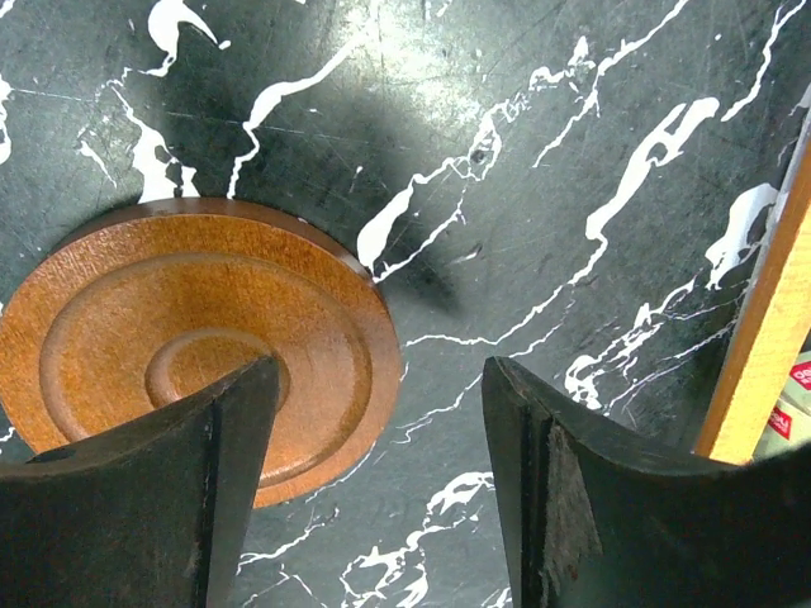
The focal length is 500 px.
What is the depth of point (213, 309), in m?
0.135
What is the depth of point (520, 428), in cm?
10.6
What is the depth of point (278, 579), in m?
0.217
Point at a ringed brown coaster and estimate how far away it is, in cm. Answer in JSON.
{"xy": [165, 294], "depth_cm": 12.9}
